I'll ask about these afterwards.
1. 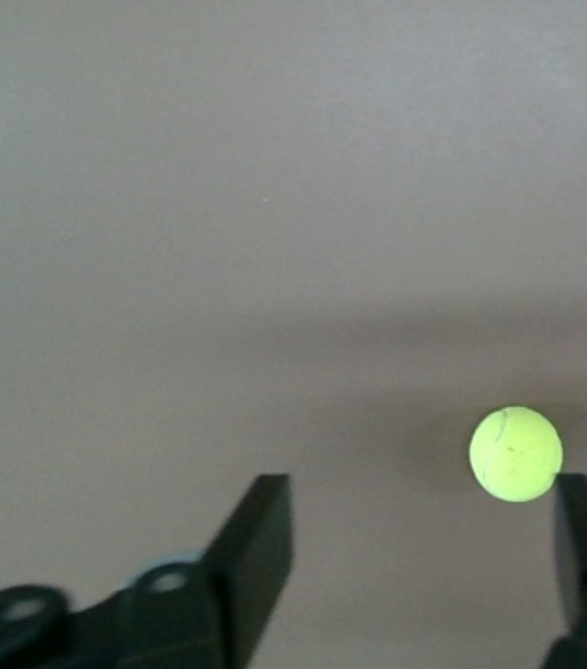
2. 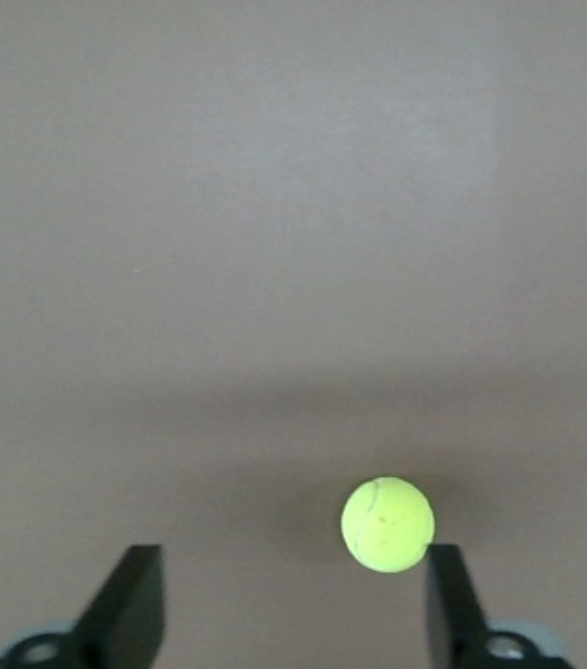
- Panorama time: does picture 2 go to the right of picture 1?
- yes
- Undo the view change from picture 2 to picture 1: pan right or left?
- right
